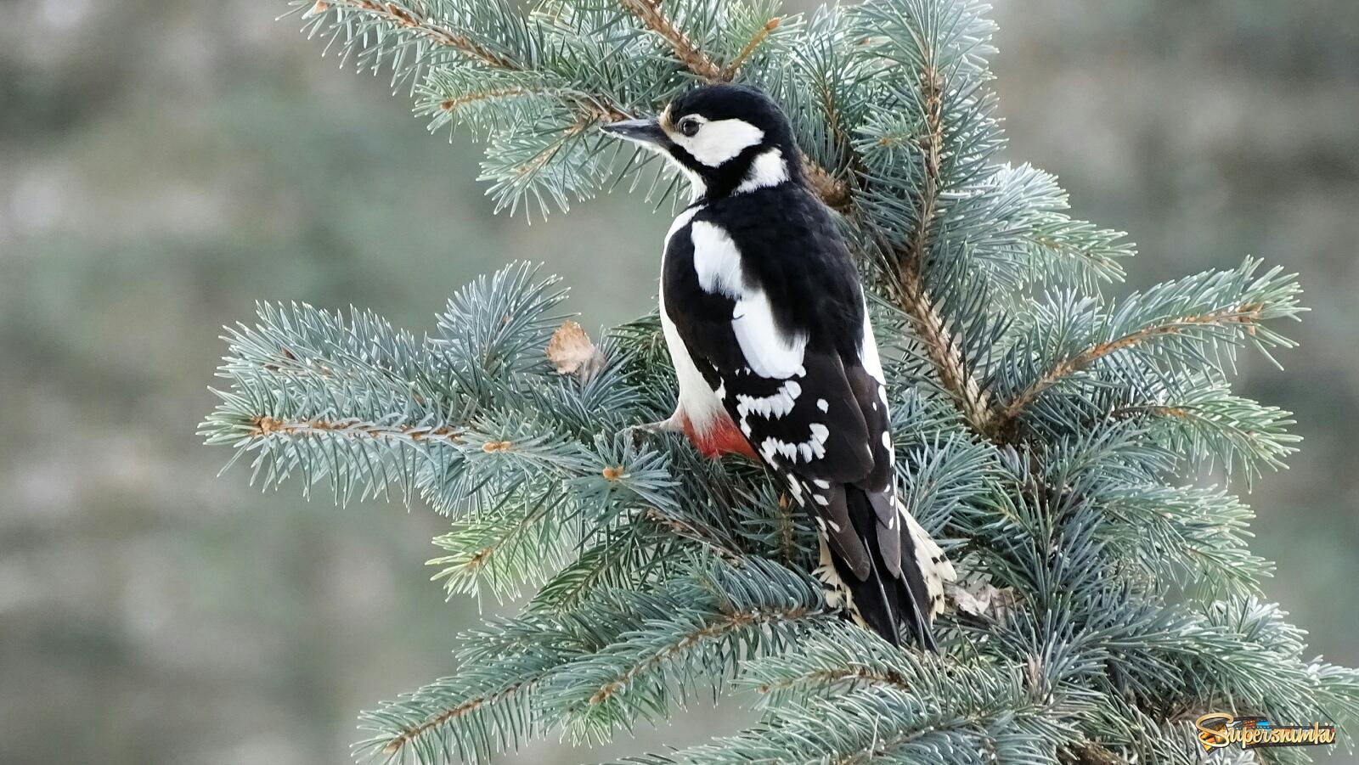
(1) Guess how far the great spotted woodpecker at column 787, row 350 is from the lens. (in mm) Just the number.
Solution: 643
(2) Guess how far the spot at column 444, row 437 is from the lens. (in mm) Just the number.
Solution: 552
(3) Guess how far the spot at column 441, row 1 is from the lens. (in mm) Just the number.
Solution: 634
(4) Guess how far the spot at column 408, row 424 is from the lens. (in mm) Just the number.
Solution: 556
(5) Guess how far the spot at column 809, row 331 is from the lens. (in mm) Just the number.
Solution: 640
